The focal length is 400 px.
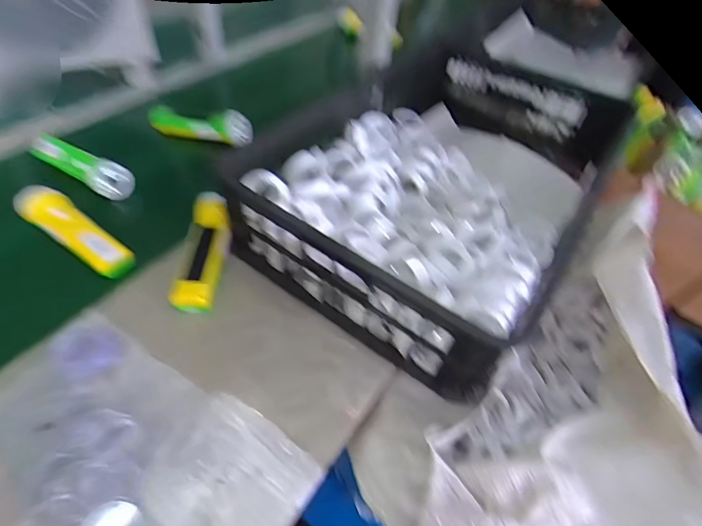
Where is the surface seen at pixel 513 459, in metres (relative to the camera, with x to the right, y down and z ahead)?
(0.169, 0.205, 0.413)

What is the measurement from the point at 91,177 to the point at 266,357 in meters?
0.40

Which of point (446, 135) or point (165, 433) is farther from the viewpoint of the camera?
point (446, 135)

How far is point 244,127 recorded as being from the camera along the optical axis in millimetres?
722

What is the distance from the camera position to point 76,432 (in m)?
0.38

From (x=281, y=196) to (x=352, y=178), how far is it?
5.32 inches

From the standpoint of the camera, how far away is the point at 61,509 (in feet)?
1.10

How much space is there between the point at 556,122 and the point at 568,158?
0.07 meters

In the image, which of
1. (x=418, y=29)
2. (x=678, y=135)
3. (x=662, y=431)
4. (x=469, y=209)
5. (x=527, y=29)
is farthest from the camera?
(x=418, y=29)

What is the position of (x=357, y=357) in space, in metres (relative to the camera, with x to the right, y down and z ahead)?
(0.007, 0.108, 0.455)

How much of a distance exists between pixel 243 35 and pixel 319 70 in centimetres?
22.9

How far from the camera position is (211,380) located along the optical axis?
42.2cm

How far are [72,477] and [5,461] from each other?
0.07m

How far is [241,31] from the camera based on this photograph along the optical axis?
1.10m

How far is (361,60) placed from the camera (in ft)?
2.19

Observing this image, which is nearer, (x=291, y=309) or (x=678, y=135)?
(x=291, y=309)

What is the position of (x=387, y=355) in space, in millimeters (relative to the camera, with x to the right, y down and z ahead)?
(42, 107, 459)

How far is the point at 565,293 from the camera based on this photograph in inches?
24.24

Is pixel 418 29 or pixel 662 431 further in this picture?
pixel 418 29

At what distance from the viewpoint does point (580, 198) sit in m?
0.58

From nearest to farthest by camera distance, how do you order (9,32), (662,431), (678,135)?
(662,431)
(9,32)
(678,135)

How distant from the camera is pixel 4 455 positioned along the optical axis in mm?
360

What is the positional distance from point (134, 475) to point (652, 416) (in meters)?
0.55
